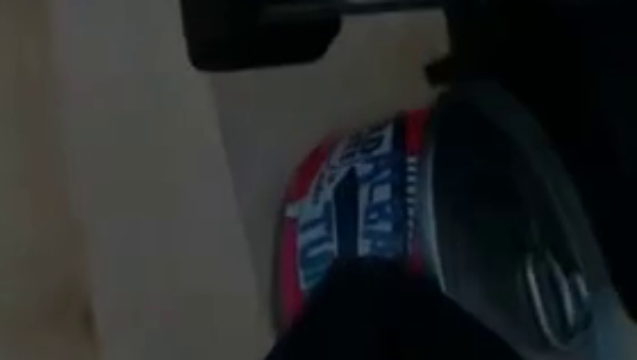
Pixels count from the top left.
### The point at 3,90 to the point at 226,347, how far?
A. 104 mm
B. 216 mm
A

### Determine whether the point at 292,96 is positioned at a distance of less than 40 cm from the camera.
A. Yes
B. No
A

